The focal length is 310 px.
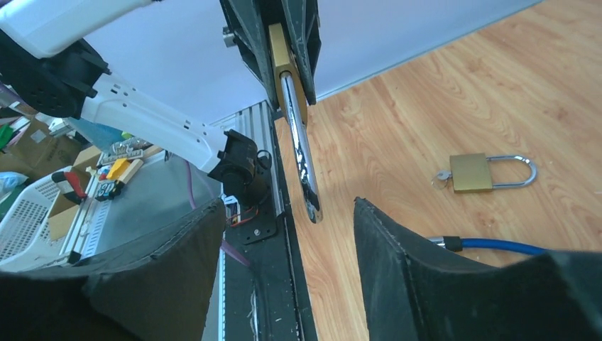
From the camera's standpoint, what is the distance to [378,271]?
100 millimetres

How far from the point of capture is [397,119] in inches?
23.51

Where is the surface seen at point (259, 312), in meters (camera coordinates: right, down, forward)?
(-0.059, 0.220, 0.464)

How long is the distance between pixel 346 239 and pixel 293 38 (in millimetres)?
362

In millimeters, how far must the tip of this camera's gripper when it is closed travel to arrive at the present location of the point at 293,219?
405

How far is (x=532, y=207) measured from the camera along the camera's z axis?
410 mm

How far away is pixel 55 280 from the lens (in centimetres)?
4.6

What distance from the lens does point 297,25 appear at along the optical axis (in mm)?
190

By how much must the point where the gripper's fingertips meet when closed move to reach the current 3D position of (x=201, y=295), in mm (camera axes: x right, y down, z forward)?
(-30, 30, -36)

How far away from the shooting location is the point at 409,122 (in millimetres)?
582

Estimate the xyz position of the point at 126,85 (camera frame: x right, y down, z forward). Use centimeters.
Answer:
(-24.5, -11.9, 43.1)

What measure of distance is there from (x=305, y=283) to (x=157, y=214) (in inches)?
16.18

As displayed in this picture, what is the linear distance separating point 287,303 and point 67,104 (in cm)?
40.4

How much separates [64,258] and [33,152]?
8.055 ft

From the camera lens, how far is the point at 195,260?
10.7 centimetres

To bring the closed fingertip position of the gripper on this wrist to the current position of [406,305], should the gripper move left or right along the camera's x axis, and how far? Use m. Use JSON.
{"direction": "right", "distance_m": 0.032}

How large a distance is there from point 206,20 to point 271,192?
394mm

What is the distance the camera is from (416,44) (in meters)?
0.751

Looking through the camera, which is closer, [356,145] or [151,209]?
[356,145]

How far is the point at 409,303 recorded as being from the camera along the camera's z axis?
71mm

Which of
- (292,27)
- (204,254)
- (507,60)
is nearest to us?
(204,254)

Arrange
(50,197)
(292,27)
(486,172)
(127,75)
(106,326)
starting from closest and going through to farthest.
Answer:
(106,326)
(292,27)
(486,172)
(127,75)
(50,197)

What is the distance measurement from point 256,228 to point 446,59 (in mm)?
529

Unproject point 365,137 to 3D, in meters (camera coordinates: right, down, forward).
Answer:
(0.134, -0.062, 0.600)

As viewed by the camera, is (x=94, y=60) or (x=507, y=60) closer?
(x=94, y=60)

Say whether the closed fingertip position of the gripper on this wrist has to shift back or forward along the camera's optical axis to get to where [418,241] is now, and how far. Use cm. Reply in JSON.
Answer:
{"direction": "back", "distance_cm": 5.9}

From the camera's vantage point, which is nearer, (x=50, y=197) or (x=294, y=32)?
(x=294, y=32)
